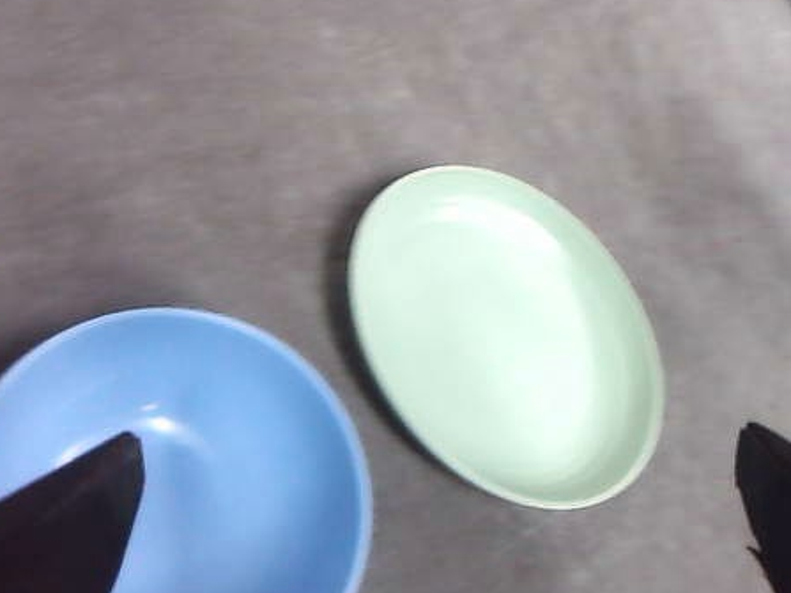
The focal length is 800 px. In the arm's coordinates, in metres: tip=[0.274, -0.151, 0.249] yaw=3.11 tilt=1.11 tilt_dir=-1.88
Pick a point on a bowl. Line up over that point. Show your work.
Bowl: at (202, 489)
Spot straight below the gripper: below the image
Gap right in the image ~ 0.008 m
Gap up in the image ~ 0.077 m
Image right, in the arm's axes = (cos(yaw), sin(yaw)) = (cos(3.11), sin(3.11)) = (-1.000, 0.032)
Image up, in the arm's axes = (-sin(yaw), cos(yaw)) = (-0.032, -1.000)
Move = gap right * image right + gap up * image up = 0.008 * (-1.000, 0.032) + 0.077 * (-0.032, -1.000) = (-0.010, -0.077) m
Goal = tip + move = (0.274, -0.151) + (-0.010, -0.077) = (0.264, -0.228) m
Distance to move = sqrt((-0.010)**2 + (-0.077)**2) = 0.078 m
Already lined up (within 0.02 m)? 0.078 >= 0.02, so no
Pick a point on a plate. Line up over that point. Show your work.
Plate: at (505, 337)
Spot straight below the gripper: below the image
Gap right in the image ~ 0.157 m
Gap up in the image ~ 0.197 m
Image right, in the arm's axes = (cos(yaw), sin(yaw)) = (cos(3.11), sin(3.11)) = (-1.000, 0.032)
Image up, in the arm's axes = (-sin(yaw), cos(yaw)) = (-0.032, -1.000)
Move = gap right * image right + gap up * image up = 0.157 * (-1.000, 0.032) + 0.197 * (-0.032, -1.000) = (-0.163, -0.192) m
Goal = tip + move = (0.274, -0.151) + (-0.163, -0.192) = (0.111, -0.343) m
Distance to move = sqrt((-0.163)**2 + (-0.192)**2) = 0.252 m
Already lined up (within 0.02 m)? 0.252 >= 0.02, so no
